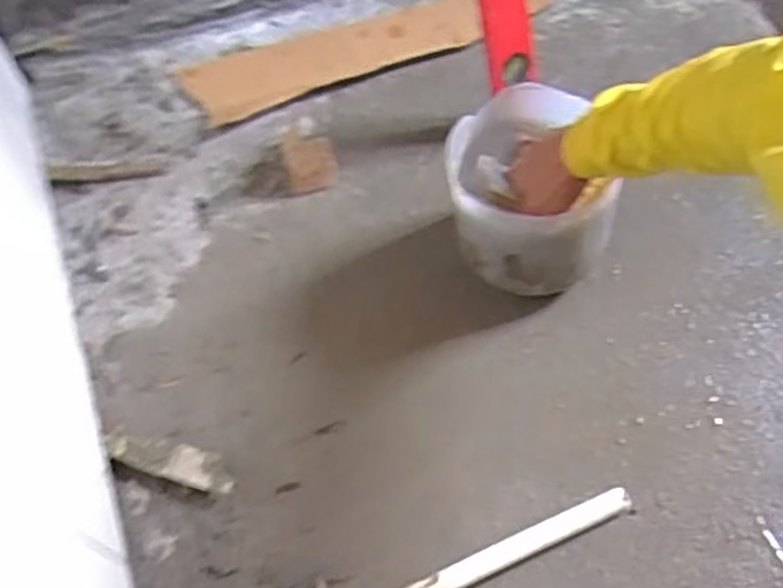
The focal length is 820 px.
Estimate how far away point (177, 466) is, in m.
0.712
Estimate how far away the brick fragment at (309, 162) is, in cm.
88.7
